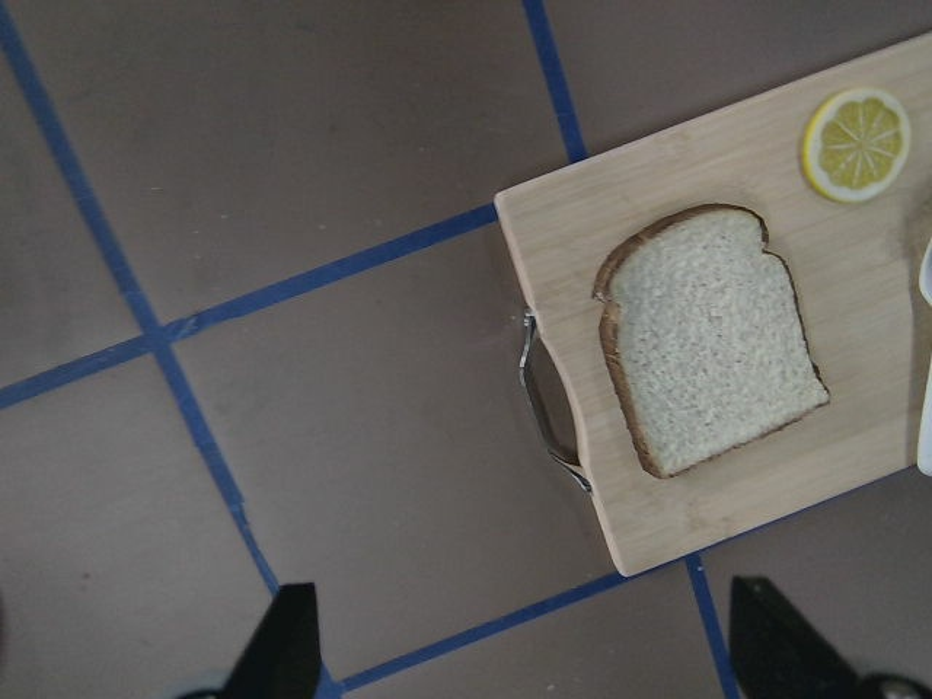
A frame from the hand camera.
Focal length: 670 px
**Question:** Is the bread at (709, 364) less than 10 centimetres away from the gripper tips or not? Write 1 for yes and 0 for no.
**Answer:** 0

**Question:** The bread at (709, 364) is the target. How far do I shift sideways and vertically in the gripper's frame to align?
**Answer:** right 11.7 centimetres; up 3.1 centimetres

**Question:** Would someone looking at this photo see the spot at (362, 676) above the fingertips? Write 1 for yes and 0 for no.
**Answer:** 0

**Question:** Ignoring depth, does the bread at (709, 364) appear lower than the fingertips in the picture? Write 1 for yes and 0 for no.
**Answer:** 0

